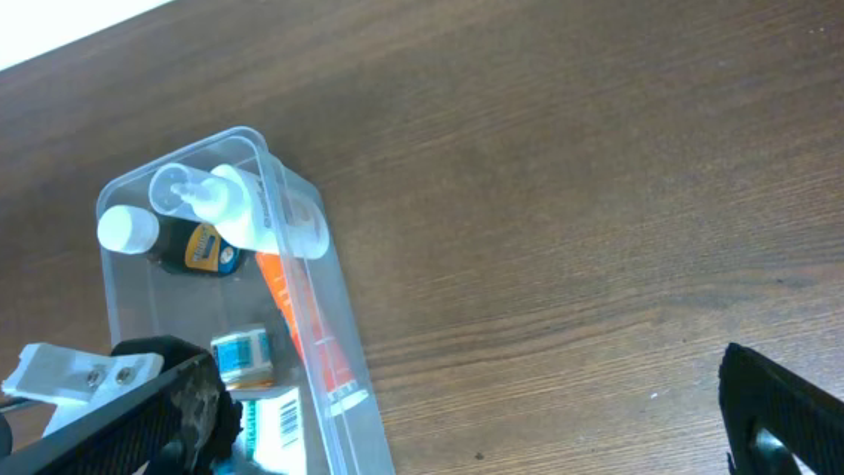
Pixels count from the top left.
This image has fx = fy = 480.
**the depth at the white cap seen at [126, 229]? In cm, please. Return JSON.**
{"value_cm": 30.5}

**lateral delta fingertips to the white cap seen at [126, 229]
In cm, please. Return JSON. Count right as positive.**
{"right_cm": -20.9}

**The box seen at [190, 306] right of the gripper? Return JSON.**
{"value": false}

